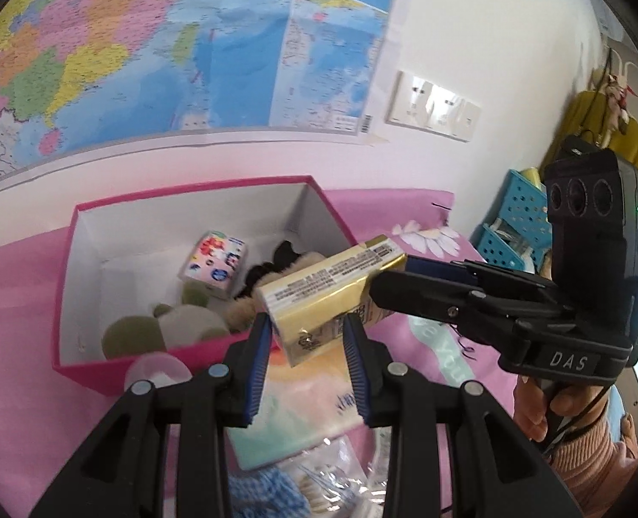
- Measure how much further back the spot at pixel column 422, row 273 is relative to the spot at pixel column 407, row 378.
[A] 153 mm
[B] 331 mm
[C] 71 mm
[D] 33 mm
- [C]
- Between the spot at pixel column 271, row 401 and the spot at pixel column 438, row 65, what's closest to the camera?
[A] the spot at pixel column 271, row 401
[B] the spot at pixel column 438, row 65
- [A]
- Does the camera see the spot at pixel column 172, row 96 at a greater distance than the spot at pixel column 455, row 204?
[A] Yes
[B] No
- [B]
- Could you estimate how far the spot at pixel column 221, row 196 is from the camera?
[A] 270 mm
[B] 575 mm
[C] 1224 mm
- [A]
